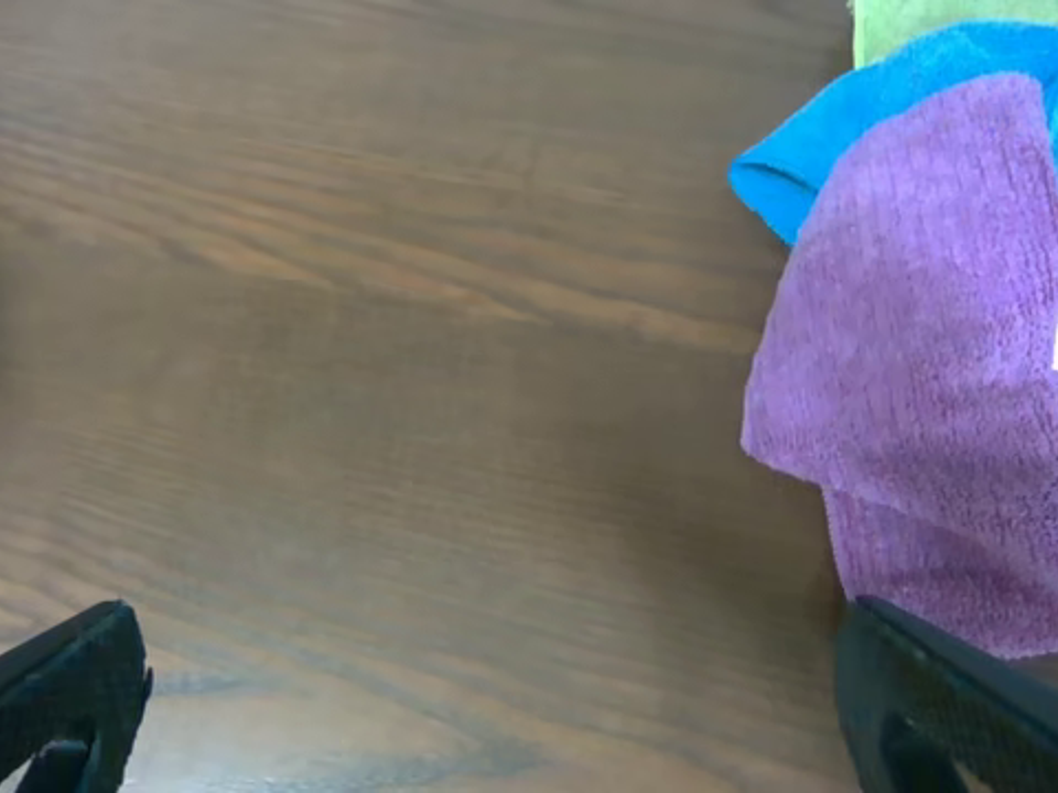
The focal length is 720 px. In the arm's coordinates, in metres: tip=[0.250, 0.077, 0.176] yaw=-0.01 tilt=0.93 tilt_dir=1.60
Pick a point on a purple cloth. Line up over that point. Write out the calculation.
Purple cloth: pixel (944, 419)
Spot straight below the gripper: (510, 735)
Gap right in the picture ≈ 0.163 m
Gap up in the picture ≈ 0.104 m
Picture right, in the arm's axes = (cos(yaw), sin(yaw)) = (cos(-0.01), sin(-0.01)) = (1.000, -0.010)
Picture up, in the arm's axes = (-sin(yaw), cos(yaw)) = (0.010, 1.000)
Move = gap right × picture right + gap up × picture up = 0.163 × (1.000, -0.010) + 0.104 × (0.010, 1.000) = (0.164, 0.102) m
Target = tip + move = (0.250, 0.077) + (0.164, 0.102) = (0.414, 0.179) m
Length of the move = √(0.164² + 0.102²) = 0.193 m
Already lined up (within 0.02 m)? 0.193 ≥ 0.02, so no
